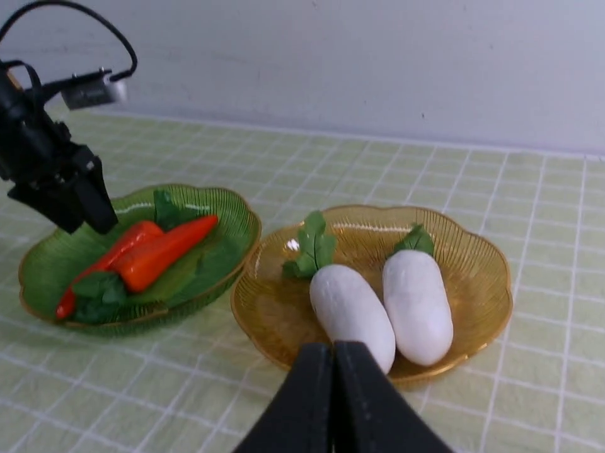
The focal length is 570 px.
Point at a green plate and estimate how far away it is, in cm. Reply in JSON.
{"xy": [202, 274], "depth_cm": 62.6}
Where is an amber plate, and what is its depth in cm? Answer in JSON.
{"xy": [272, 310], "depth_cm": 55.7}
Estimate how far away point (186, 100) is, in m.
1.019
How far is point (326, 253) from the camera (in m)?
0.571
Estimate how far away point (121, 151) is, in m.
0.946
